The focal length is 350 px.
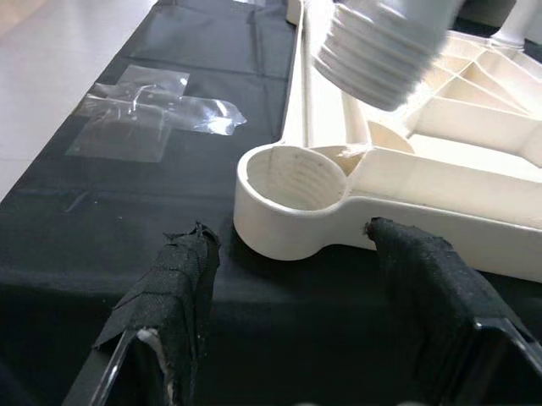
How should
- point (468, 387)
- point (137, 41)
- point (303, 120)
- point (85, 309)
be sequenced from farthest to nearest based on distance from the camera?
point (137, 41) > point (303, 120) > point (85, 309) > point (468, 387)

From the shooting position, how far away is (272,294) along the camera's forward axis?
0.149 metres

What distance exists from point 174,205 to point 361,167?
0.098 meters

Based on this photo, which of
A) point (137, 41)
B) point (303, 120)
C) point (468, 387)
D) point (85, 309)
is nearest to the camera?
point (468, 387)

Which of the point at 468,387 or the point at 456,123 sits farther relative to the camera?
the point at 456,123

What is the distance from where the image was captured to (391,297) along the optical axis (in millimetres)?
90

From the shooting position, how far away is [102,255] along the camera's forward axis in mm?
150

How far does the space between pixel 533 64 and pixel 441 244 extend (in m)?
0.484

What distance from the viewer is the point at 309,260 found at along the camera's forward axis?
16.6 centimetres

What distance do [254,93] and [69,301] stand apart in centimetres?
21.8

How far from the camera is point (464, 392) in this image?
6.3 cm

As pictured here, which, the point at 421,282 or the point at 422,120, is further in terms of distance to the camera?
the point at 422,120

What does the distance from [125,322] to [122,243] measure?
0.105m

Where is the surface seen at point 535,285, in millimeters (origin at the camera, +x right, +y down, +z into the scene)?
(137, 43, 175)

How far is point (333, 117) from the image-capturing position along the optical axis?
235mm

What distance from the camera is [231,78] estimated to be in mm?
310

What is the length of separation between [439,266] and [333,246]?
0.335 ft

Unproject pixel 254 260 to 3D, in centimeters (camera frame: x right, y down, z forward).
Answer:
(-0.8, 2.7, 16.1)

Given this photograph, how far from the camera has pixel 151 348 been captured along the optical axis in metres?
0.059

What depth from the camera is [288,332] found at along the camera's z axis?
148 mm

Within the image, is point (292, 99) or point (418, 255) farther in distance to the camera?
point (292, 99)

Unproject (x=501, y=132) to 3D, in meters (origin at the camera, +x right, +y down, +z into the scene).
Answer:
(0.202, -0.062, 0.296)

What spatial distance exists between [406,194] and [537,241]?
0.064 meters
